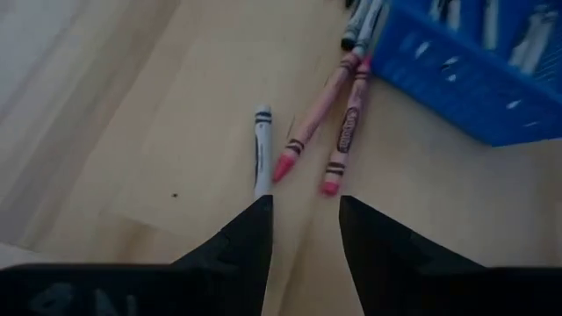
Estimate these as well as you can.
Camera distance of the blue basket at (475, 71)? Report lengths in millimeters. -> 126
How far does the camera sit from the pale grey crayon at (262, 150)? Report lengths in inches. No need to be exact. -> 6
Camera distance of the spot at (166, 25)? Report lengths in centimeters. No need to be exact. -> 17
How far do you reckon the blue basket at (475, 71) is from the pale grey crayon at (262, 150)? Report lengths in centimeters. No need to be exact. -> 11
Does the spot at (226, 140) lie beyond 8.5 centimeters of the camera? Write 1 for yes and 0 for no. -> 1
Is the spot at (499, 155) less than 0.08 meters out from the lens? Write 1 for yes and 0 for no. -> 0
